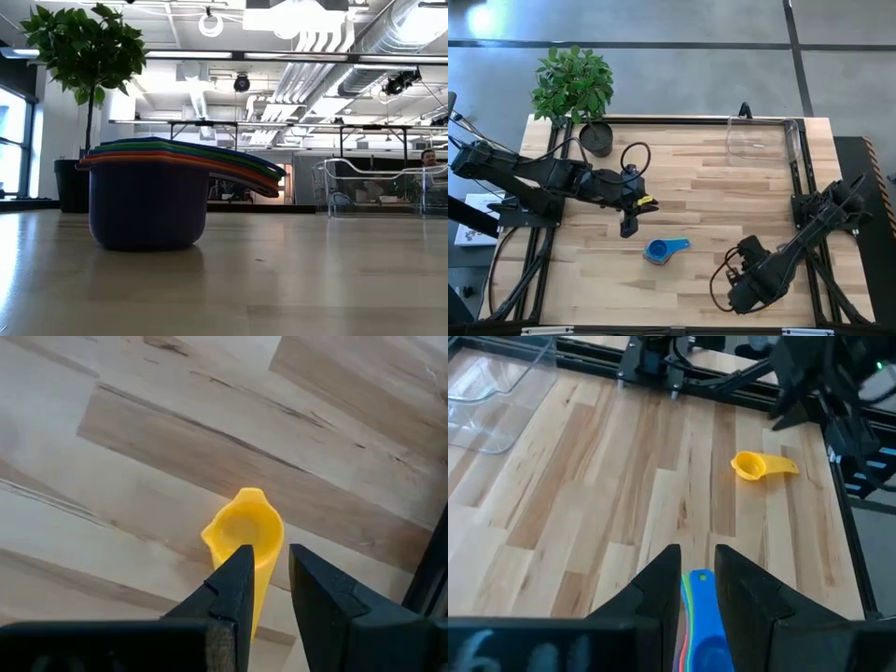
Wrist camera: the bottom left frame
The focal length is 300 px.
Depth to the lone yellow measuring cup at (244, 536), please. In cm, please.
The depth is 22.2 centimeters.

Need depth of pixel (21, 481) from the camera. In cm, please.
Looks like 20.8 centimeters.

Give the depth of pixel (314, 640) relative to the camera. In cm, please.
Roughly 7.8 centimeters.

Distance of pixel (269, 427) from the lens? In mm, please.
Somewhere near 230 millimeters.

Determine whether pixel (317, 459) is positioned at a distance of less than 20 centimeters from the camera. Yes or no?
No.

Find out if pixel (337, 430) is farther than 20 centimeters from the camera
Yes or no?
Yes.

